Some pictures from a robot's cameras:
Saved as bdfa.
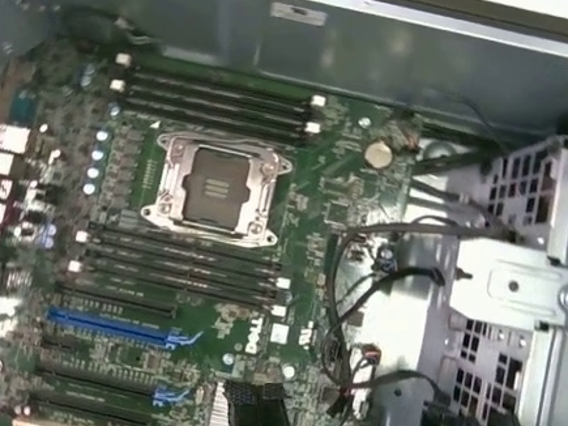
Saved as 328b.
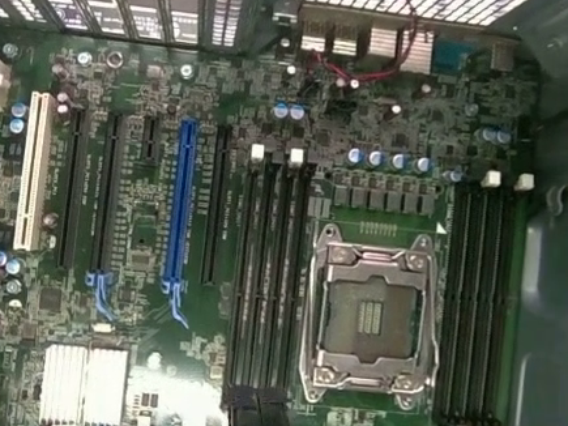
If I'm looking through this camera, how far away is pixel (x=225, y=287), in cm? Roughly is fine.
29 centimetres
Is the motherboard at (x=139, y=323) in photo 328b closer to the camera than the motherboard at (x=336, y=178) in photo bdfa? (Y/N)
Y
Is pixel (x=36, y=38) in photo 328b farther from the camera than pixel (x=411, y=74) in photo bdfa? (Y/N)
N
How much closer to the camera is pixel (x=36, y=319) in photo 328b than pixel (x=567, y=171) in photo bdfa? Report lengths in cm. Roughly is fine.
6 centimetres
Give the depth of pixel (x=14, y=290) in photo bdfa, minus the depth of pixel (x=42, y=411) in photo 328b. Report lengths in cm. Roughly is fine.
9 centimetres
